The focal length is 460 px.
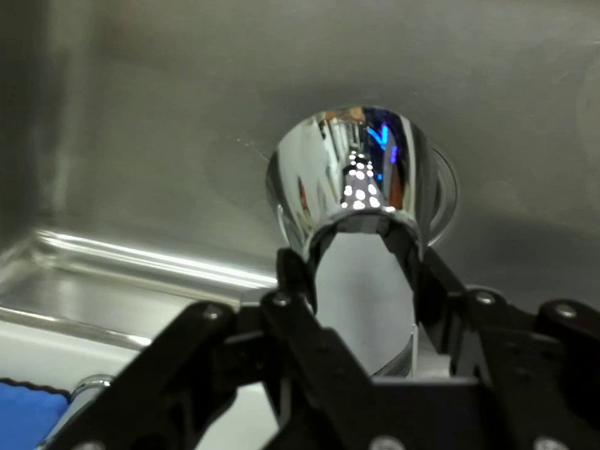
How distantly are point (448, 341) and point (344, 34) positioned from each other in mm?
349

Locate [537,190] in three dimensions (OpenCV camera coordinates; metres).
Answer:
(0.225, -0.033, 0.453)

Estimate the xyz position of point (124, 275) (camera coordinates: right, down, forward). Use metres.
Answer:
(-0.171, 0.049, 0.436)

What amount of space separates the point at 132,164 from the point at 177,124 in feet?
0.198

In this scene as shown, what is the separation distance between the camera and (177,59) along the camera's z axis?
42.2 centimetres

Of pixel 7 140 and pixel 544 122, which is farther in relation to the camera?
pixel 544 122

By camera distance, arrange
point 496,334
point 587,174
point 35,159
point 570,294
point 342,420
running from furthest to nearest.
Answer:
point 570,294, point 587,174, point 35,159, point 496,334, point 342,420

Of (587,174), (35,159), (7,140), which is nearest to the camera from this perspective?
(7,140)

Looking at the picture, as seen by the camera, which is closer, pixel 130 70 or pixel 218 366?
pixel 218 366

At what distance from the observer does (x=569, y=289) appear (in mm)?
476

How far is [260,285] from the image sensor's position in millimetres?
455

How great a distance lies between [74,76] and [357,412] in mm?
442

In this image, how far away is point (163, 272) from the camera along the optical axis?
1.440ft

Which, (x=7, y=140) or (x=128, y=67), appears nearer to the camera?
(x=7, y=140)

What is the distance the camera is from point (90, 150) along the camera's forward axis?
439 mm

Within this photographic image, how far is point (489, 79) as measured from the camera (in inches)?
16.86

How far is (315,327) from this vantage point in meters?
0.106

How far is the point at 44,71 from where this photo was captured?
0.405m

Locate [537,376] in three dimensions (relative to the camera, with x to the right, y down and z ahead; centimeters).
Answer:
(4.6, 2.9, 9.2)

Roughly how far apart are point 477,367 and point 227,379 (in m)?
0.059

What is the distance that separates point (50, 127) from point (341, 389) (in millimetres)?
433

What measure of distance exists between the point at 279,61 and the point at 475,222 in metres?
0.245

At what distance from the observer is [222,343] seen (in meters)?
0.111
